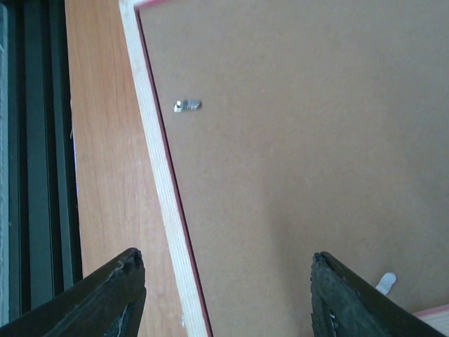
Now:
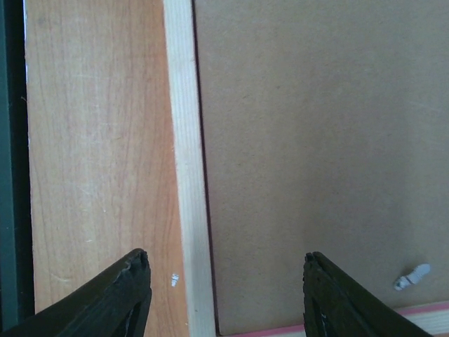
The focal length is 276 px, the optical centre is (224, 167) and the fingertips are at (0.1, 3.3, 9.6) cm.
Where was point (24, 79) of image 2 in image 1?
[76, 194]
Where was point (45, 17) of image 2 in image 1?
[85, 155]
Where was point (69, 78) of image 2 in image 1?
[100, 187]
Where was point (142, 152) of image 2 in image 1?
[148, 225]
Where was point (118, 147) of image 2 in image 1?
[132, 225]
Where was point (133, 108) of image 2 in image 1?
[139, 197]
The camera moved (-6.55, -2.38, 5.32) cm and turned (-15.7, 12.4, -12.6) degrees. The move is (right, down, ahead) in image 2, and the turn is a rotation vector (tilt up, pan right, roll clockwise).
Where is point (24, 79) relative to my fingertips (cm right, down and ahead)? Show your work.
Same point in image 1: (76, 194)
Lens distortion: small
With the camera's turn undone = (76, 194) rotated by (15.7, -12.4, 12.6) degrees = (-13, 69)
Parallax in x = -13 - 24 = -37 px
Pixels from centre = -13 - 224 = -237 px
Depth = (focal length * move right - pixels from centre * move ahead) / parallax = (276 * (-6.55) - (-237) * 5.32) / (-37) = (-1807.8 - (-1260.84)) / (-37) = -546.96 / (-37) = 14.8 cm
Right of the camera ~ -10.9 cm
Down from the camera ~ -4.8 cm
Offset = (right, down, depth) - fingertips = (-10.9, -4.8, 14.8) - (0.1, 3.3, 9.6) = (-11.0, -8.1, 5.2) cm
Is that point where the fingertips would close? no
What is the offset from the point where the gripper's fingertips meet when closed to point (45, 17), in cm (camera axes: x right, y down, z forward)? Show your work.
Same point in image 1: (85, 155)
Lens distortion: small
With the camera's turn undone = (85, 155) rotated by (15.7, -12.4, 12.6) degrees = (2, 22)
Parallax in x = 2 - 45 = -43 px
Pixels from centre = 2 - 224 = -222 px
Depth = (focal length * move right - pixels from centre * move ahead) / parallax = (276 * (-6.55) - (-222) * 5.32) / (-43) = (-1807.8 - (-1181.04)) / (-43) = -626.76 / (-43) = 14.6 cm
Right of the camera ~ -9.6 cm
Down from the camera ~ -8.0 cm
Offset = (right, down, depth) - fingertips = (-9.6, -8.0, 14.6) - (0.1, 3.3, 9.6) = (-9.7, -11.3, 5.0) cm
Is that point where the fingertips would close? no
